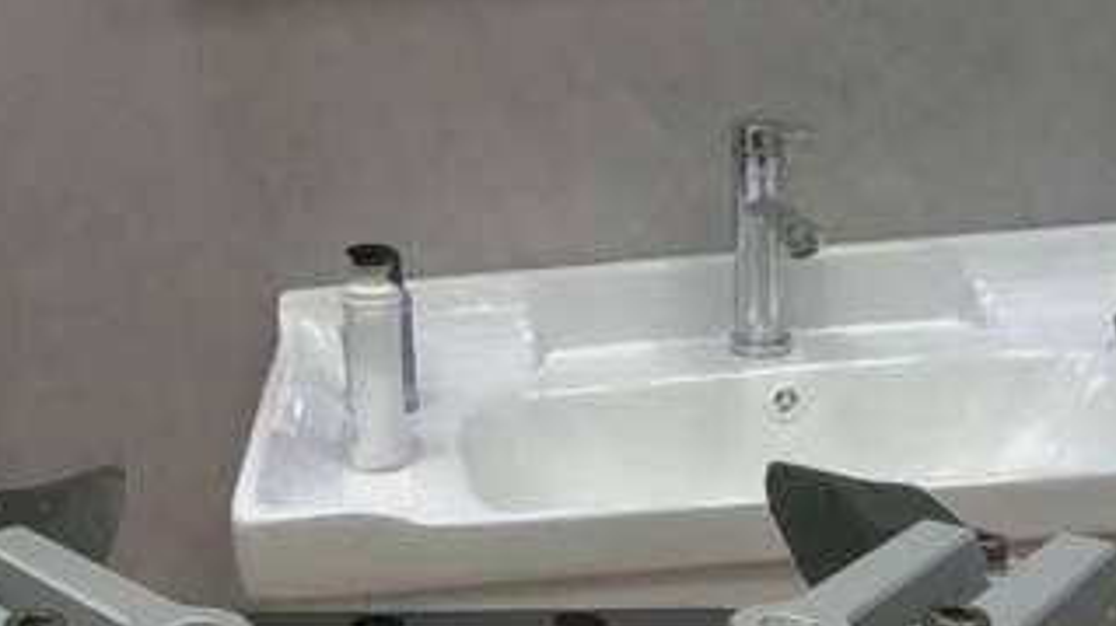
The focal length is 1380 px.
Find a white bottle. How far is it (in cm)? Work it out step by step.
Location: (376, 323)
Edge pixels: (370, 270), (384, 469)
Apparent span = √((384 - 370)² + (469 - 270)²) = 199 px
Actual span ≈ 13.1 cm
Depth = focal length × actual span / apparent span = 1380 × 13.1 / 199 = 90.8 cm
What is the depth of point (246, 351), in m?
1.188
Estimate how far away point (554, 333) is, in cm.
116.1
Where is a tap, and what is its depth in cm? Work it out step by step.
Location: (778, 236)
Edge pixels: (776, 120), (776, 354)
Apparent span = 354 - 120 = 234 px
Actual span ≈ 19.2 cm
Depth = focal length × actual span / apparent span = 1380 × 19.2 / 234 = 113.2 cm
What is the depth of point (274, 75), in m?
1.158
